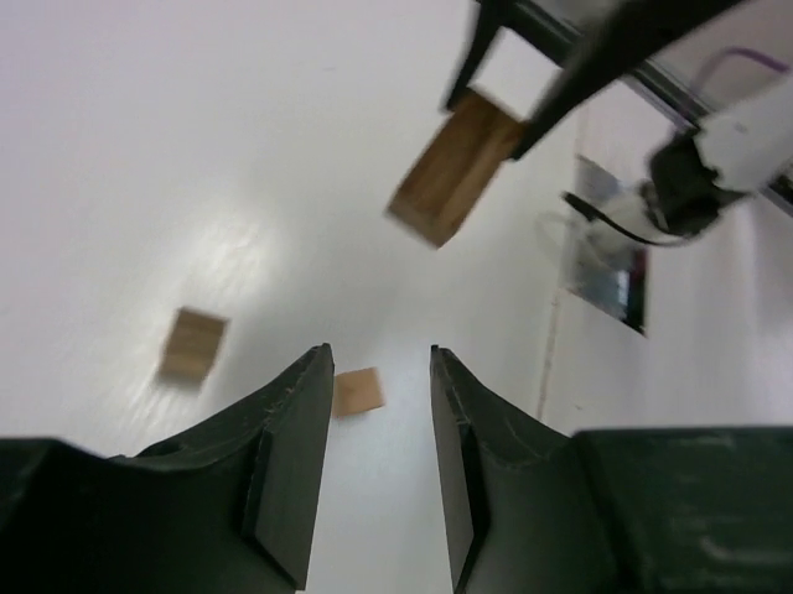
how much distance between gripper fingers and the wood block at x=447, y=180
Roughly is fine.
Roughly 3 inches.
